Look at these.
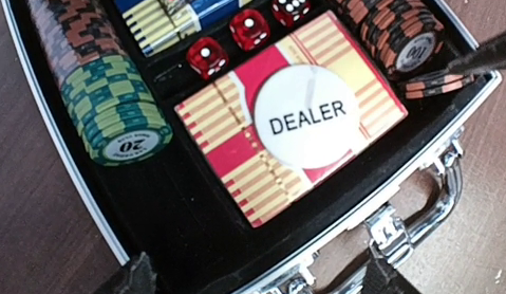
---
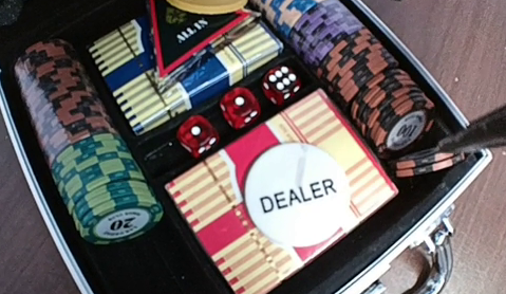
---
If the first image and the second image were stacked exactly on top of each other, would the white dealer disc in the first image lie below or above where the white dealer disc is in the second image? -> above
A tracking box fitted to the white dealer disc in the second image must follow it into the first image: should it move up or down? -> up
